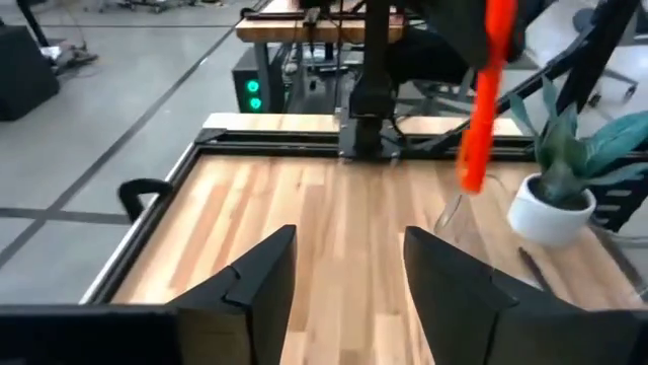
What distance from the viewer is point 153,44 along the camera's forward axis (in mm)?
4310

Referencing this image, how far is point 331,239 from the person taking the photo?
536mm

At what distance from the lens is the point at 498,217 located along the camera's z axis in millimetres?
565

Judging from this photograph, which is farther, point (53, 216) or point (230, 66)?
point (230, 66)

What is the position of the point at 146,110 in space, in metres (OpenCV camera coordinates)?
(-1.598, -0.670, 2.897)

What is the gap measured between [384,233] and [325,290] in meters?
0.14

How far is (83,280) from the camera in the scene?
5.074 ft

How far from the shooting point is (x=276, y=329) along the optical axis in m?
0.08

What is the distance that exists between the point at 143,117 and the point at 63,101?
0.96 m

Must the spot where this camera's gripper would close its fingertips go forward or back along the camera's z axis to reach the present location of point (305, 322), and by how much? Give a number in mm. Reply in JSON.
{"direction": "forward", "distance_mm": 318}

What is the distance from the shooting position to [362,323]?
1.394 feet

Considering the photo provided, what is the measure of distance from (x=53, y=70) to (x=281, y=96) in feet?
9.50

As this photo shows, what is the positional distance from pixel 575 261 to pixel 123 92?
373.0 cm

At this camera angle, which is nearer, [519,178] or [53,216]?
[519,178]

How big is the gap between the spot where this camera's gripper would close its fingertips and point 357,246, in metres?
0.42

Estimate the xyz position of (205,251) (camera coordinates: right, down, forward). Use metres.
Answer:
(-0.192, 0.105, 0.519)

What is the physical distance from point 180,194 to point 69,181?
6.821ft

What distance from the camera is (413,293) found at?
9.7cm

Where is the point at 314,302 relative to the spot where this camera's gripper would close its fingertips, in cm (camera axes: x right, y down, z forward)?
(-2.6, 14.1, 33.9)

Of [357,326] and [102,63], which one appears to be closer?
[357,326]

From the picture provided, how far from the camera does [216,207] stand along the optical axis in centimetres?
59.8

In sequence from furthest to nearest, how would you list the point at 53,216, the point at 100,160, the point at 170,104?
the point at 170,104 → the point at 100,160 → the point at 53,216

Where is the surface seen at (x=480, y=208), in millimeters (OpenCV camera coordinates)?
(275, 41, 583)

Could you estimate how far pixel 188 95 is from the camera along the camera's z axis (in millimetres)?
3094

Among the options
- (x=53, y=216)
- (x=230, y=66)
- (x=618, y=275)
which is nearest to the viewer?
(x=618, y=275)

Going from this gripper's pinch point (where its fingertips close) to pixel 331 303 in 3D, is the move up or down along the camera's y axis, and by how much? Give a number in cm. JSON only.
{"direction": "down", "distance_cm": 14.2}

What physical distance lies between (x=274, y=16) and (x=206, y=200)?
56.02 inches
